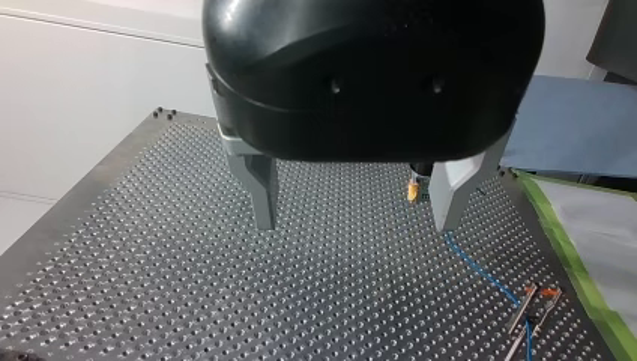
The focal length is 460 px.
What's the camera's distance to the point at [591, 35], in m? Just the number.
1.48
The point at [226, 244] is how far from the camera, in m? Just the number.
0.66
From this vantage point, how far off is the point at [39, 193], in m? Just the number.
1.75
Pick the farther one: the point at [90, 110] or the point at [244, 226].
point at [90, 110]
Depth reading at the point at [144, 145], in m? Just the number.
0.87
